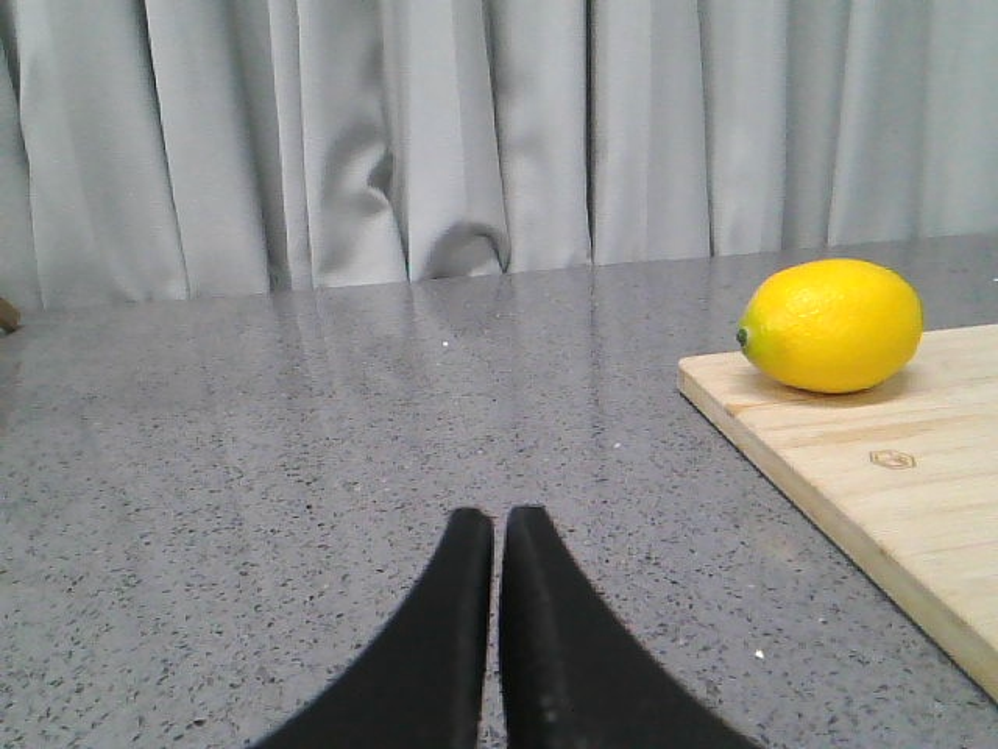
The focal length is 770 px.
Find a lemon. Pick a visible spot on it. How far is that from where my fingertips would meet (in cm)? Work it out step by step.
Where the fingertips would meet: pixel (497, 561), depth ≈ 11.6 cm
Lemon: pixel (830, 326), depth ≈ 34.2 cm
Ahead = object depth − fingertip depth = 34.2 − 11.6 = 22.6 cm
Right of the fingertips ≈ 14.6 cm
Down from the fingertips ≈ -4.0 cm
Straight-line distance = √(ahead² + right² + down²) = √(22.6² + 14.6² + (-4.0)²) = 27.2 cm
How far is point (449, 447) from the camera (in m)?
0.384
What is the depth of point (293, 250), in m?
0.711
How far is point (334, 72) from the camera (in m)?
0.666
